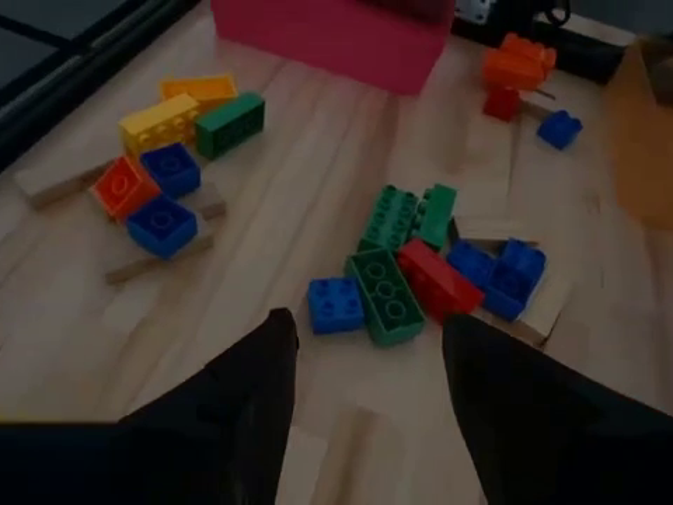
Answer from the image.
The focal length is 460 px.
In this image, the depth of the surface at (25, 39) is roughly 176.4 cm.
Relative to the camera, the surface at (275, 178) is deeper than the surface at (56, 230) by 6.6 cm.
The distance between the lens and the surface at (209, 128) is 35.9 cm.
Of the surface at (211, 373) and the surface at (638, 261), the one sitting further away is the surface at (638, 261).
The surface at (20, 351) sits 26.4 cm from the camera.
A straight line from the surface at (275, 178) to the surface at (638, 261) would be 32.8 cm long.
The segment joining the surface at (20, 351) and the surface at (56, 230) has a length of 9.1 cm.
